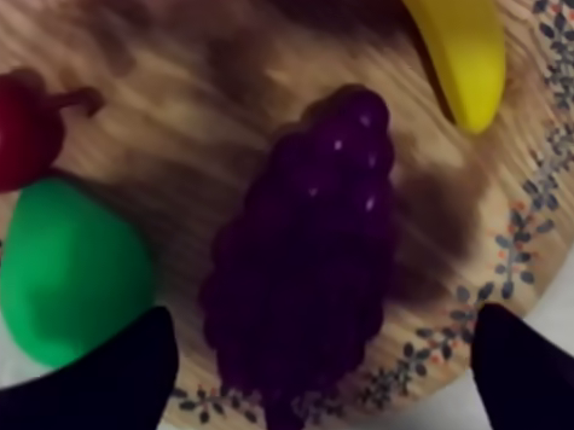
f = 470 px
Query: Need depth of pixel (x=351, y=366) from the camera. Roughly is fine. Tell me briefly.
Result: The estimated depth of pixel (x=351, y=366) from the camera is 16 centimetres.
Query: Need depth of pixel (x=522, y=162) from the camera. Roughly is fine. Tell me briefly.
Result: The estimated depth of pixel (x=522, y=162) from the camera is 16 centimetres.
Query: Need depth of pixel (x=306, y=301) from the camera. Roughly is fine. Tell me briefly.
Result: The estimated depth of pixel (x=306, y=301) from the camera is 14 centimetres.
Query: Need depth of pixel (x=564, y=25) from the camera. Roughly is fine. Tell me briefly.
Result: The estimated depth of pixel (x=564, y=25) from the camera is 14 centimetres.
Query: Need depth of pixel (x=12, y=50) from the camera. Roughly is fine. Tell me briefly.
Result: The estimated depth of pixel (x=12, y=50) from the camera is 17 centimetres.
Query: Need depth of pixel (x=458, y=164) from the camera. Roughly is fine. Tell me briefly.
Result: The estimated depth of pixel (x=458, y=164) from the camera is 17 centimetres.
